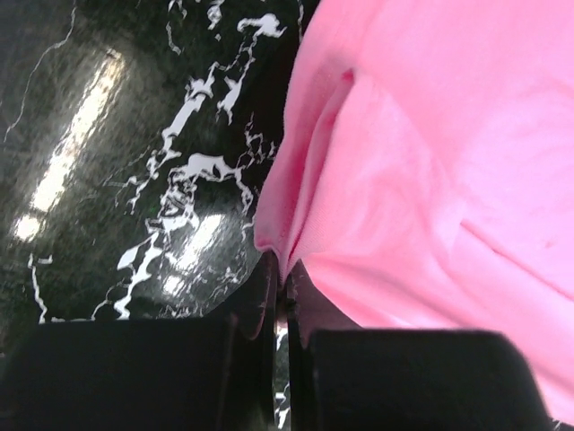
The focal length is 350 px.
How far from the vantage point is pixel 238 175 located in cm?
19.6

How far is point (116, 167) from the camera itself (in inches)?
6.97

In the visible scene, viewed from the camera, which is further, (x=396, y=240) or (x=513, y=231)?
(x=513, y=231)

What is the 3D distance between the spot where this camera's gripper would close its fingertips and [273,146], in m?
0.076

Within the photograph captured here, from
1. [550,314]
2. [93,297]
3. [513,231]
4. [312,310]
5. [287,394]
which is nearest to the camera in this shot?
[287,394]

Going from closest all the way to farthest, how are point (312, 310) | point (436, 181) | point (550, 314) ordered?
point (312, 310) → point (436, 181) → point (550, 314)

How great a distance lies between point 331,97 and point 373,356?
17.3 centimetres

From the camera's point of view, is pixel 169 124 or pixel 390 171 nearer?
pixel 169 124

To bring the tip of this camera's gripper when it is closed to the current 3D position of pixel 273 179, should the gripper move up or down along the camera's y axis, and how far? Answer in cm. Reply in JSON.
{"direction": "up", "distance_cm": 4.0}

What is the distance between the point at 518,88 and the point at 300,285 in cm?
20.5

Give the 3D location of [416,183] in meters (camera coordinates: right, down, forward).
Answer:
(0.078, -0.021, 0.213)

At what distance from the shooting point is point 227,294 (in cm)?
21.9

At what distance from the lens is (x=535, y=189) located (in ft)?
0.773

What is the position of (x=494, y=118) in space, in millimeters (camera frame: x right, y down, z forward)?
(129, -63, 216)

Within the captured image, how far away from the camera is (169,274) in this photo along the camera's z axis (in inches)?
8.05

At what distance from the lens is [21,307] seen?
18.7 cm

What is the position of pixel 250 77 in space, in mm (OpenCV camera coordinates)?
(-19, -73, 180)

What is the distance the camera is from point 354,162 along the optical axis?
0.630 ft

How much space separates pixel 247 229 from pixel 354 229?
0.208 feet

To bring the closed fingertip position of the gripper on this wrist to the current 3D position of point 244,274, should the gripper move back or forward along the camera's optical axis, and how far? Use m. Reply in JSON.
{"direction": "forward", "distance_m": 0.069}

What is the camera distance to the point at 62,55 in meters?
0.155

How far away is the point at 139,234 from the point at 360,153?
0.130 m

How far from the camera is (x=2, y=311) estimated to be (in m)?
0.185

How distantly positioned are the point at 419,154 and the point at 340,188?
0.059m

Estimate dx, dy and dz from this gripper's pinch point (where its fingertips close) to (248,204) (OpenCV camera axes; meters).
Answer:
(-0.021, -0.028, 0.055)

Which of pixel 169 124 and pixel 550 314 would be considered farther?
pixel 550 314

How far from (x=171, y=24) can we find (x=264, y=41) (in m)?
0.045
